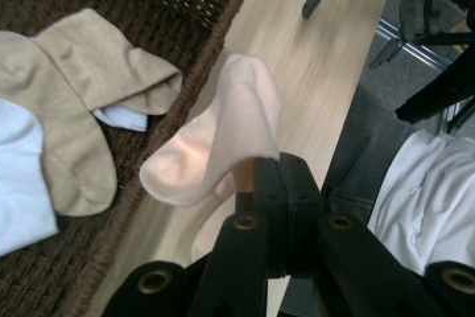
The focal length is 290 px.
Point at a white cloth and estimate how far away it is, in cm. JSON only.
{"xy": [3, 178], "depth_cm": 22.8}
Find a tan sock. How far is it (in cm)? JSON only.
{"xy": [69, 99], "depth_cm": 24.6}
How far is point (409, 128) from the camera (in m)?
0.452
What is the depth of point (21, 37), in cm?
23.2
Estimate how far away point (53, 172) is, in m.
0.241
